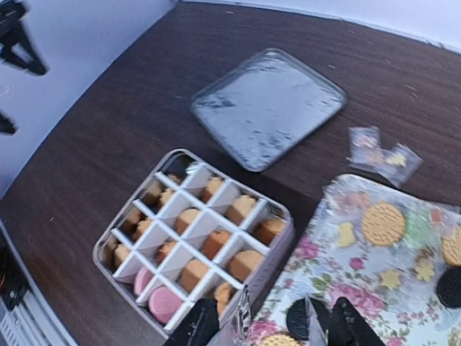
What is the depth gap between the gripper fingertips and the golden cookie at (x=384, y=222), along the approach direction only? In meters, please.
That'd be 0.188 meters.
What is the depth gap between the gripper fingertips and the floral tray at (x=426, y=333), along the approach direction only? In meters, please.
That'd be 0.087 meters.
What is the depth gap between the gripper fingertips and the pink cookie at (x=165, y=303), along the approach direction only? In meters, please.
That'd be 0.130 meters.
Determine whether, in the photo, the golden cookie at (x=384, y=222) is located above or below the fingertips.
The golden cookie at (x=384, y=222) appears above the fingertips in the photo.
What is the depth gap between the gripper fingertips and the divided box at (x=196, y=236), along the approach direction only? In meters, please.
That'd be 0.196 meters.
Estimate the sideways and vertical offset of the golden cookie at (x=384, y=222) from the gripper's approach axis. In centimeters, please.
Go 12.4 centimeters to the right and 11.0 centimeters down.
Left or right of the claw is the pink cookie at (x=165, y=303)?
Left, that's it.
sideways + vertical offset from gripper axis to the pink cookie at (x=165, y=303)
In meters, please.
The in-plane displacement from the gripper axis to the pink cookie at (x=165, y=303) amounts to 0.111 meters to the left and 0.176 meters down.
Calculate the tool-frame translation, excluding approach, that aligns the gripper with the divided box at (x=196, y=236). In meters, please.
Aligning the claw with the divided box at (x=196, y=236) in the gripper's frame takes 0.082 meters to the left and 0.133 meters down.
